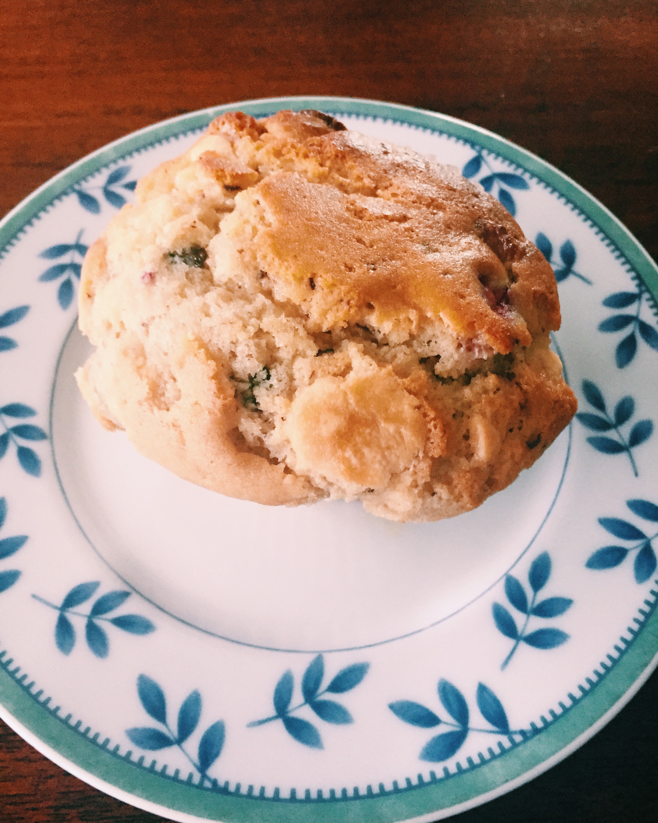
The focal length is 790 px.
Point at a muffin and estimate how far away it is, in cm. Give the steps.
Pixel: (323, 324)
Edges: (85, 262), (570, 390)
Size in pixels = √((570 − 85)² + (390 − 262)²) = 502 px
Actual size ≈ 10.5 cm
Distance from the camera = focal length × actual size / size in pixels = 790 × 10.5 / 502 = 16.5 cm
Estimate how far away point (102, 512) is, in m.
0.20
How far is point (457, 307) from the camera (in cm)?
16.1
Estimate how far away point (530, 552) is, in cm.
19.3
